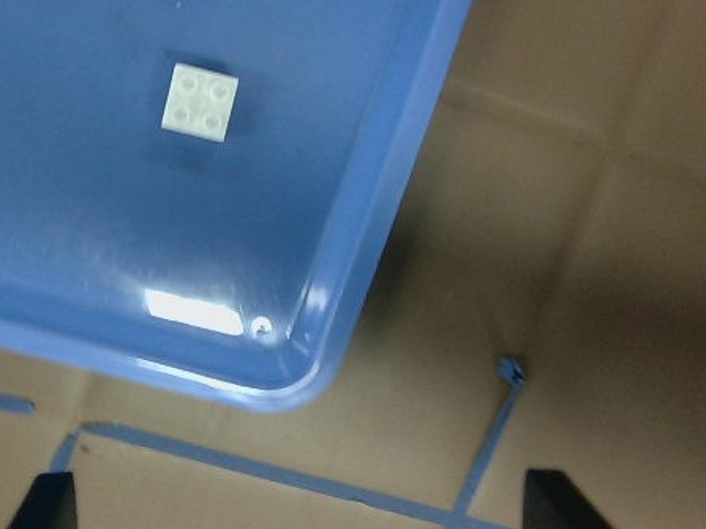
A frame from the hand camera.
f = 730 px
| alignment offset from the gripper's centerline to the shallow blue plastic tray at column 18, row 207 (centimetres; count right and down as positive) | (-14, -4) |
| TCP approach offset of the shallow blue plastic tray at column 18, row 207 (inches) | 11 |
